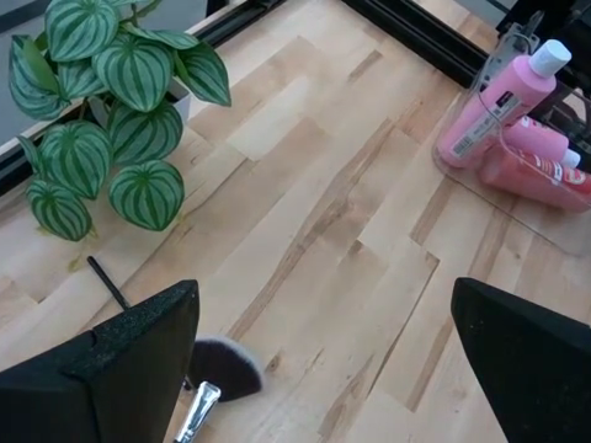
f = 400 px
How far is the plant beyond where the jaws currently end, along the gripper axis, in centimeters? Tell me briefly.
20.8 centimetres from the fingertips.

to point at the plant how must the gripper move in left right and up down
Give it in centimeters. Reply in plain English.
14.1 centimetres left and 6.8 centimetres up in the gripper's own frame.

